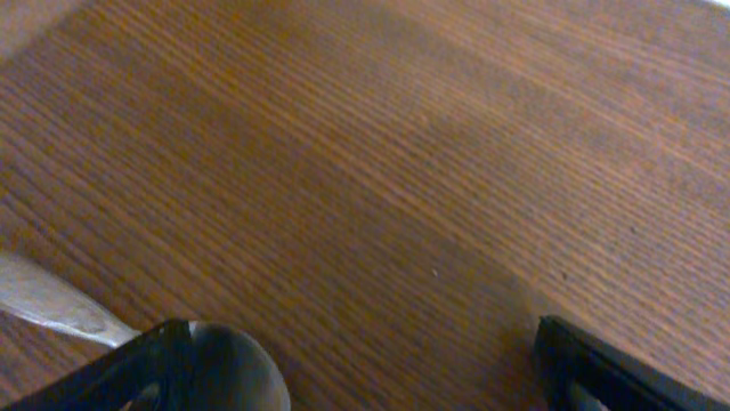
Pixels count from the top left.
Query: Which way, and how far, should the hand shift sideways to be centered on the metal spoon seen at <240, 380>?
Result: left: 0.033 m
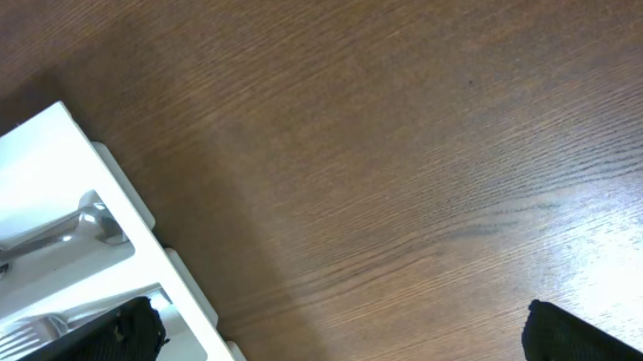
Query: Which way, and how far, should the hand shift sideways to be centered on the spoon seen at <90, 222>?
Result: left: 0.228 m
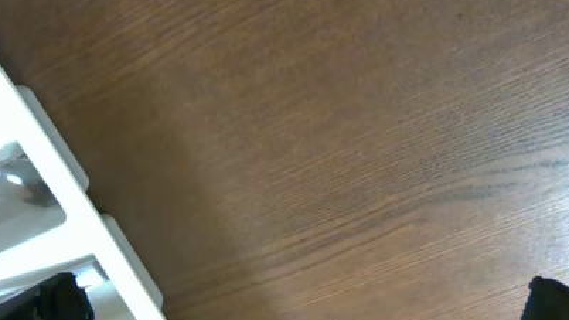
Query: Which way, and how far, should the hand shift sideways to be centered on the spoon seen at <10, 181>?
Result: left: 0.222 m
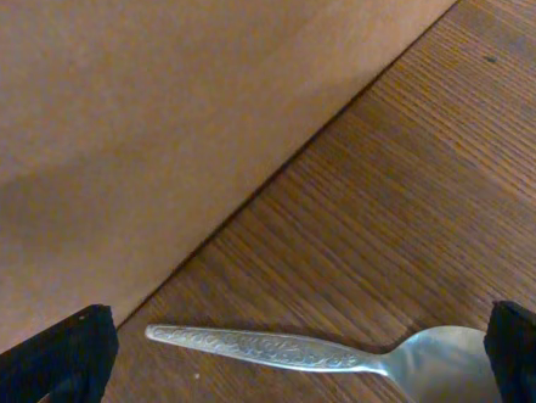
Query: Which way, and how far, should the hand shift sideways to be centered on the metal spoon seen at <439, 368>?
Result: right: 0.048 m
